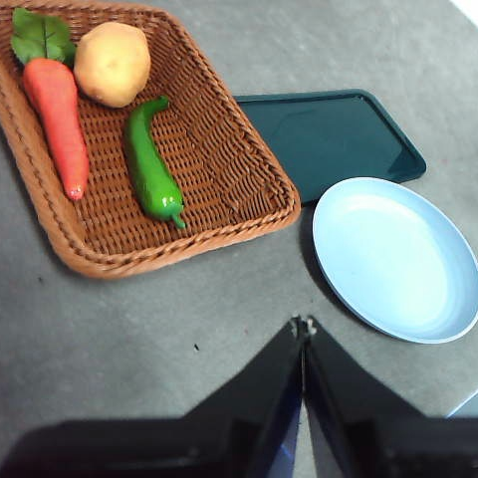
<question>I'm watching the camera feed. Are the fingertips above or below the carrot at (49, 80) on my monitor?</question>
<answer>below</answer>
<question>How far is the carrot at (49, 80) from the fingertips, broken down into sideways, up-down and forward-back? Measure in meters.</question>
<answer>0.213 to the left / 0.064 up / 0.290 forward</answer>
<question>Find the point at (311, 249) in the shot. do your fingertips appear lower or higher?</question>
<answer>lower</answer>
